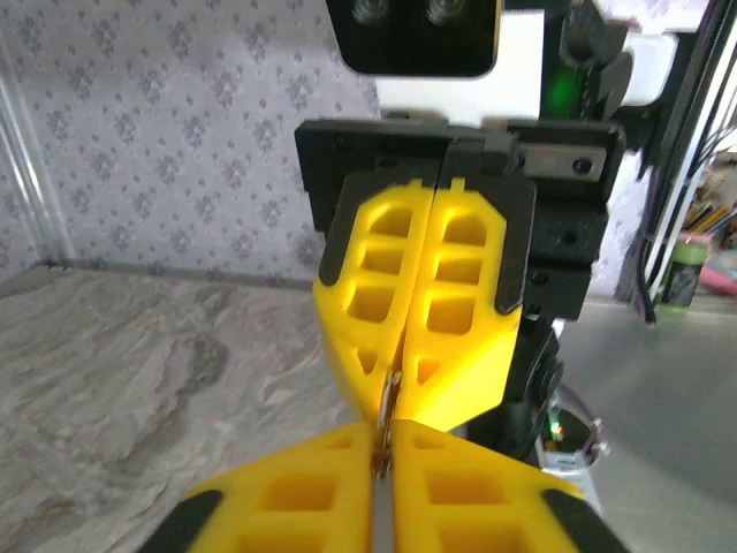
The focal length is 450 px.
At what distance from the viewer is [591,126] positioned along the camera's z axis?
134 millimetres

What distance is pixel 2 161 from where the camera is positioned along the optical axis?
725mm

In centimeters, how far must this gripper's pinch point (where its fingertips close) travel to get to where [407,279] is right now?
3.9

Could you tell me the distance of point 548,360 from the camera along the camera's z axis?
40.0 cm

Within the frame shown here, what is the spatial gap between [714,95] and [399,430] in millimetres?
691

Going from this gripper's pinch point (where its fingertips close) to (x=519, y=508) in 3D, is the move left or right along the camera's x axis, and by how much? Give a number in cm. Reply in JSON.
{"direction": "right", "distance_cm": 1.8}

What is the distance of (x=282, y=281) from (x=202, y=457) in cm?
41.2

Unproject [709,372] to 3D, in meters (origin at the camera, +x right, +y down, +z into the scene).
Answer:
(0.436, 0.124, 0.580)

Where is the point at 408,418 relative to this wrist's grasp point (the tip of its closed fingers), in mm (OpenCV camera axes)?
(6, -5, 2)

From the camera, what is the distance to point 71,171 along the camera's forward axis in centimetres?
76.6

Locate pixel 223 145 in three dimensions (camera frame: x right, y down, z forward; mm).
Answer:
(-238, -208, 714)

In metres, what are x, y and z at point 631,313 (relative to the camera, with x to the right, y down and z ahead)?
(0.400, 0.057, 0.697)

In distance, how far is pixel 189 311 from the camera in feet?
2.186

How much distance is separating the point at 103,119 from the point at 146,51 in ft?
0.457

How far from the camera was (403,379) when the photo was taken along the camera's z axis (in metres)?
0.100

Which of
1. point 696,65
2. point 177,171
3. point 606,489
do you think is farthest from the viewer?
point 177,171

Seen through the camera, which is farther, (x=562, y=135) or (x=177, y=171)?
(x=177, y=171)

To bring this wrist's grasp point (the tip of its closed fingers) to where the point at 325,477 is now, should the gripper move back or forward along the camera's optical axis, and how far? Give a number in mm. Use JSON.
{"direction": "back", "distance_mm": 22}

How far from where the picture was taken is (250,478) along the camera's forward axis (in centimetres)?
6.8

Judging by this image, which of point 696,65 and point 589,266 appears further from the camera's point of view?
point 696,65

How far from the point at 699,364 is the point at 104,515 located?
0.704m

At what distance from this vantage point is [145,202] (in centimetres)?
77.9

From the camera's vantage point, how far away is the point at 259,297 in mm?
705

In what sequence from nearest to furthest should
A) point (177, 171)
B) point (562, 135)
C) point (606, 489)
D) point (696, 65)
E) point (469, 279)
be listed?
point (469, 279) → point (562, 135) → point (606, 489) → point (696, 65) → point (177, 171)

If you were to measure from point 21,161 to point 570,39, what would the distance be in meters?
0.860

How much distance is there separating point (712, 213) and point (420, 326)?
76.4 cm

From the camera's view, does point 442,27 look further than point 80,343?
No
